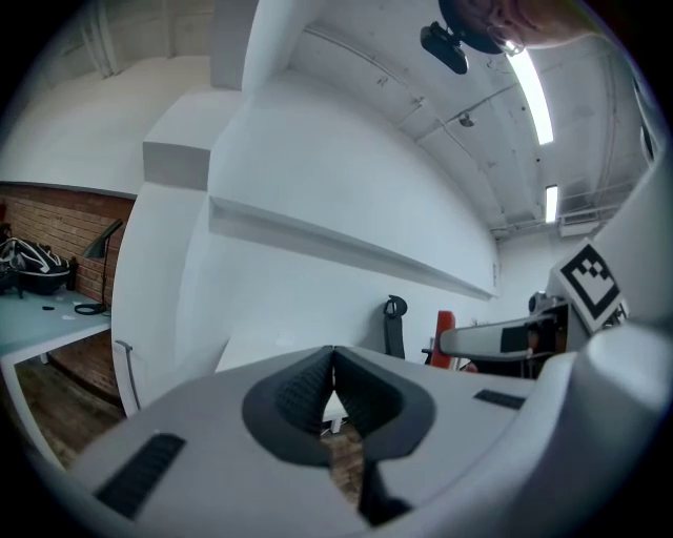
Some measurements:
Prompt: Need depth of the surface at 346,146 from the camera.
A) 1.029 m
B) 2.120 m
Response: A

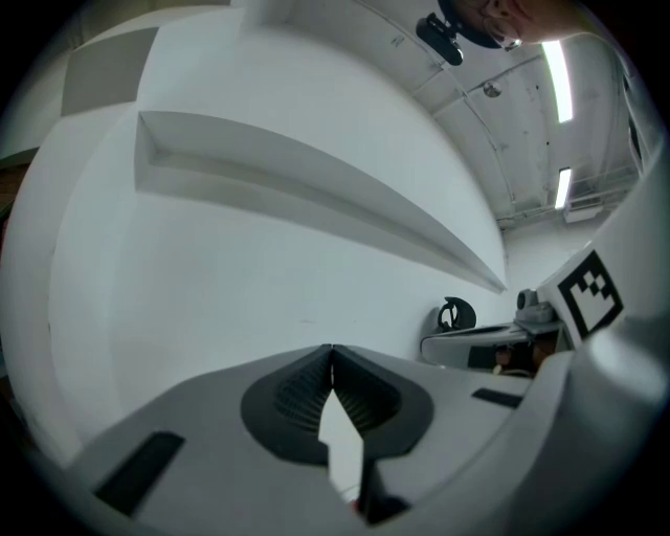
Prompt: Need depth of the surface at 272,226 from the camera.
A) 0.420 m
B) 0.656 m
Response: A

